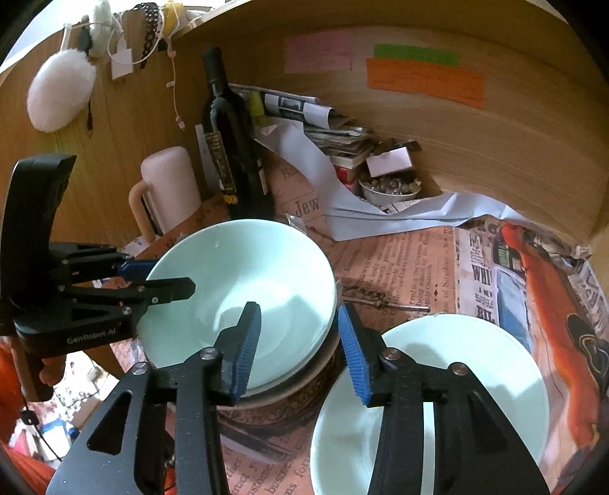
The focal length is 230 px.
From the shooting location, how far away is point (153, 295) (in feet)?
0.449

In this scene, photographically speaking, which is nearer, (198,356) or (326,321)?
(198,356)

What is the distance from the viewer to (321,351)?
0.136m

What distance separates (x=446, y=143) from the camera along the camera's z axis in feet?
1.026

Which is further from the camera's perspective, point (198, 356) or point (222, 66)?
point (222, 66)

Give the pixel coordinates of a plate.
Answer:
[495, 365]

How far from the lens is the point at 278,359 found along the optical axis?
15.2 cm

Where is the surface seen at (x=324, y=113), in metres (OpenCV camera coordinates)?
(0.037, -0.196, 0.288)

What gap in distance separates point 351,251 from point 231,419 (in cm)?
23.3

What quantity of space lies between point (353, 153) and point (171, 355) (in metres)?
0.337

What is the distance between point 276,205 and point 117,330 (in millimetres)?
298

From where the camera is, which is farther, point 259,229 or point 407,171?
point 407,171

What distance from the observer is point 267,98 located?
12.25 inches

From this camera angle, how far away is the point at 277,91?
29.7 centimetres

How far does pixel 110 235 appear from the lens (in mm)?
295

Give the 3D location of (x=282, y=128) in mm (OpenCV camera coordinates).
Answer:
(-23, -184, 315)

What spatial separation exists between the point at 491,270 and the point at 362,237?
19.4 cm

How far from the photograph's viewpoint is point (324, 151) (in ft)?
1.111
